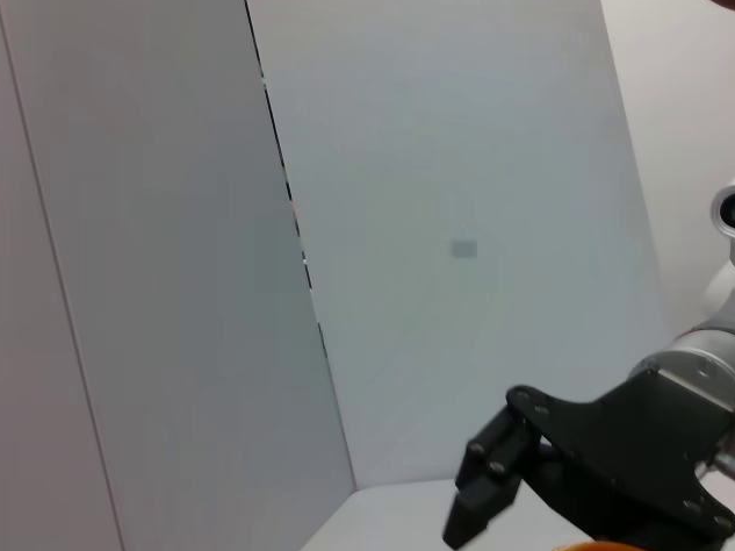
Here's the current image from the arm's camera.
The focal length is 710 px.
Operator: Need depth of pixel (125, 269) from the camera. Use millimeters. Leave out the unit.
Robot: 579
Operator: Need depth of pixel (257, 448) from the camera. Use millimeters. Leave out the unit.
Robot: 706
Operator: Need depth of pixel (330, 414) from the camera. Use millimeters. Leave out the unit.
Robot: 877
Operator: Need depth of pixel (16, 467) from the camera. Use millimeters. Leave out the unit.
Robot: 441
